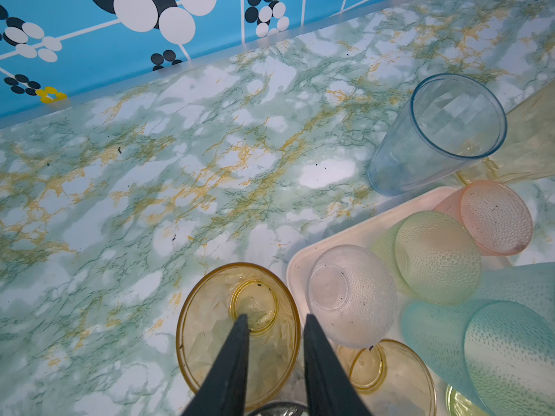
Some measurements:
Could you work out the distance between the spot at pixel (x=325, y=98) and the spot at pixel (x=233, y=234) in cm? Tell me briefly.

Straight line: 24.6 cm.

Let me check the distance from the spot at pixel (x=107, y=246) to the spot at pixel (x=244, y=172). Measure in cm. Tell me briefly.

Looks like 20.4 cm.

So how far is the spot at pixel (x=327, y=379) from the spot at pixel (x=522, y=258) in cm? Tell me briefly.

About 39.2 cm, straight-line.

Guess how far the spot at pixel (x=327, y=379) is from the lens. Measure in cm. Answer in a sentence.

The depth is 6.6 cm.

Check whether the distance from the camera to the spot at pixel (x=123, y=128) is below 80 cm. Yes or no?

Yes.

